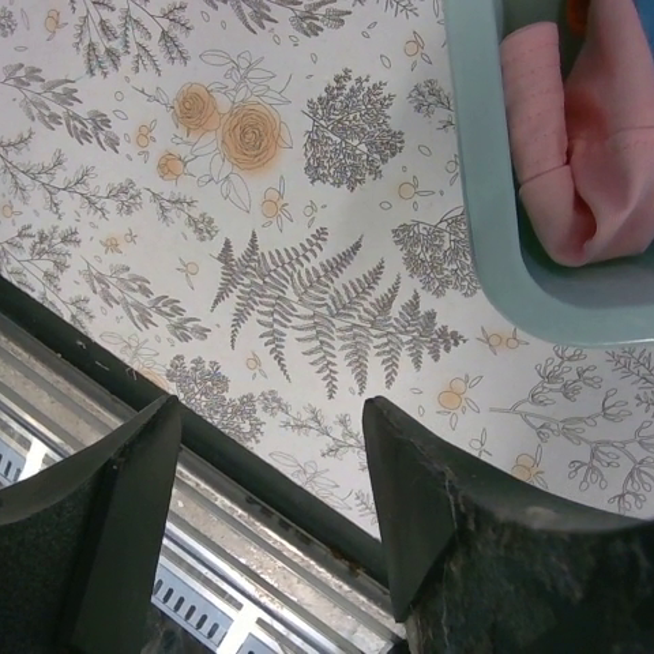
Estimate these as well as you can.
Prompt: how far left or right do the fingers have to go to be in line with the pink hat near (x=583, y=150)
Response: Just about 10 centimetres to the right.

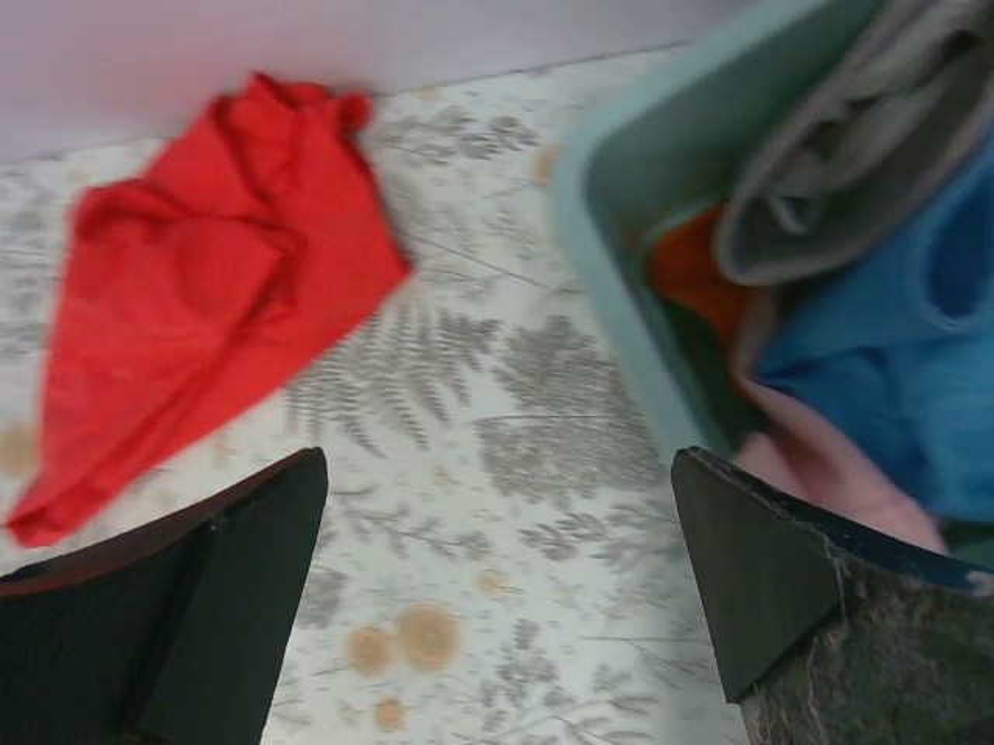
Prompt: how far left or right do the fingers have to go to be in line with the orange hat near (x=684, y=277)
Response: Just about 8 centimetres to the right.

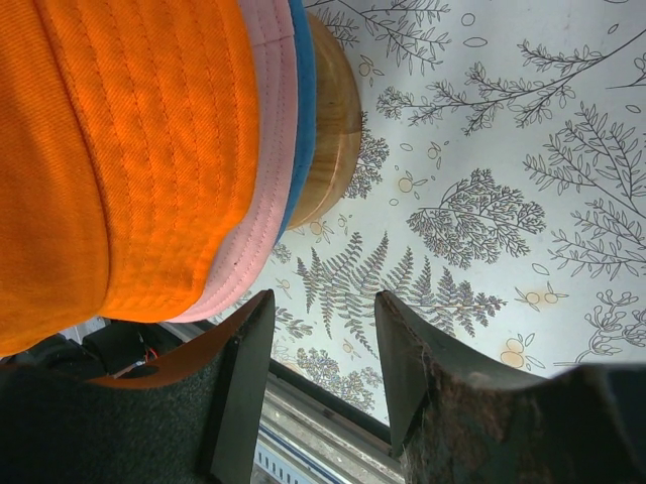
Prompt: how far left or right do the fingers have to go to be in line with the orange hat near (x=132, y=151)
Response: Just about 6 centimetres to the left.

